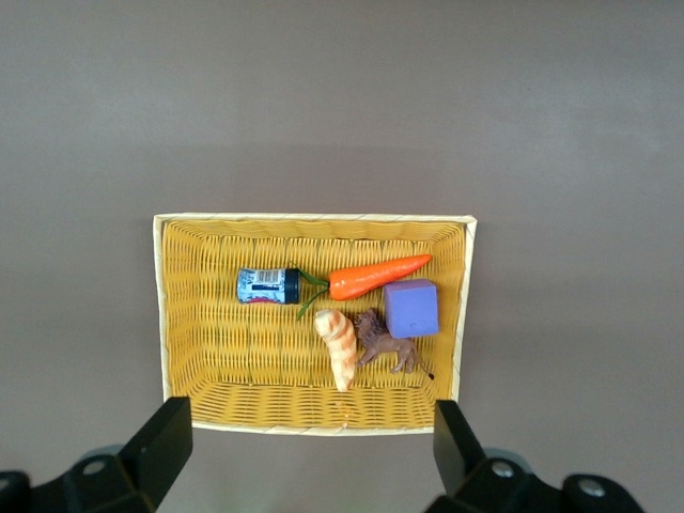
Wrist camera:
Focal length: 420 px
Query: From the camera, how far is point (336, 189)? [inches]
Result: 21.4 in.
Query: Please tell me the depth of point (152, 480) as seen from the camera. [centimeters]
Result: 11.8 cm.
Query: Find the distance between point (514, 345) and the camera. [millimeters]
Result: 570 mm.
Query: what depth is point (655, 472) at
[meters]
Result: 0.597 m.
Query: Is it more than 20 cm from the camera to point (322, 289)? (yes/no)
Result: Yes.
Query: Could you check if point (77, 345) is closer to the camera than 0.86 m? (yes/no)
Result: Yes.
